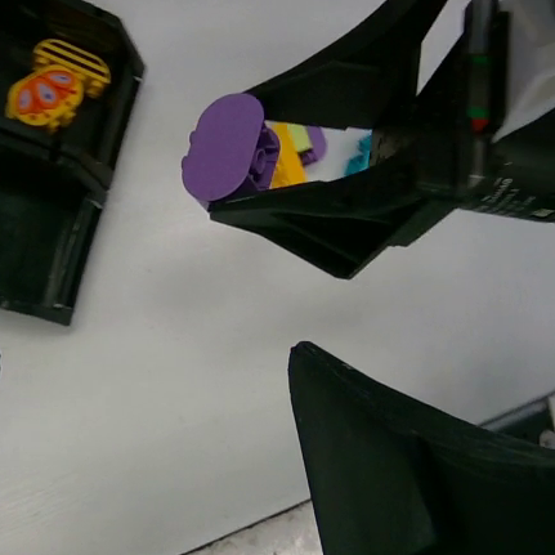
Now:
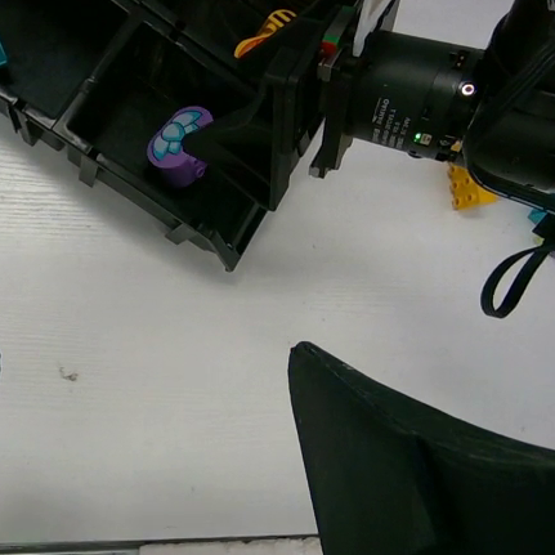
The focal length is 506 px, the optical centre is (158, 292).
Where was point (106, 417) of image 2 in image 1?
out of view
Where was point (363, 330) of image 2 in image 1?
[216, 336]
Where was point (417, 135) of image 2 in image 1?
moved
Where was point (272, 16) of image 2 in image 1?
[38, 48]
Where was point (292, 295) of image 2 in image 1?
[140, 324]
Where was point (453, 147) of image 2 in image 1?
moved
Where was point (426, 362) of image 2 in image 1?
[281, 347]
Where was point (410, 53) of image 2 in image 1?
moved
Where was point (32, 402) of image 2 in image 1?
out of view
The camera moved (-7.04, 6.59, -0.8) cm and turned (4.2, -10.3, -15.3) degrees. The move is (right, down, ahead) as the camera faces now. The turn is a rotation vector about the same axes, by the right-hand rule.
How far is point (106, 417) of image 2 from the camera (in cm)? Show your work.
Same point in image 1: out of view, so can't triangulate
Depth: about 43.3 cm
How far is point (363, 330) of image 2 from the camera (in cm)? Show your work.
Same point in image 1: (216, 336)
Lens distortion: small
With the camera's turn undone = (216, 336) rotated by (-4.2, 10.3, 15.3) degrees = (292, 402)
Shift in y = 402 - 330 = 72 px
Pixels from centre = 402 - 292 = 110 px
Depth = (focal length * move down - pixels from centre * move ahead) / shift = (506 * 6.59 - 110 * (-0.8)) / 72 = (3334.54 - (-88)) / 72 = 3422.54 / 72 = 47.5 cm
